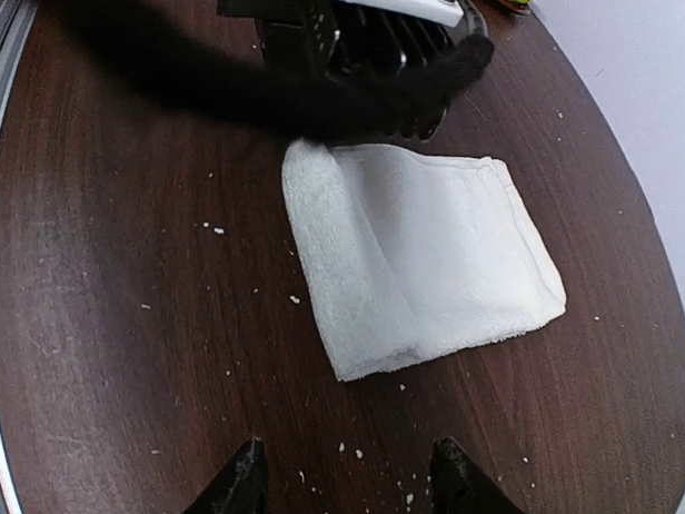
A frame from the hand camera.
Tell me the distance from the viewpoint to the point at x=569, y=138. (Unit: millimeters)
371 millimeters

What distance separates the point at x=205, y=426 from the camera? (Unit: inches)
5.7 inches

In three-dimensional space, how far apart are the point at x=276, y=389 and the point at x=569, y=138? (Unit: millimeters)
413 millimeters

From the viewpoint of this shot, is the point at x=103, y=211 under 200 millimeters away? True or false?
True

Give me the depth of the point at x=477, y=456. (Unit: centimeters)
19.0 centimeters

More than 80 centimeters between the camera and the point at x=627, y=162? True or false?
False

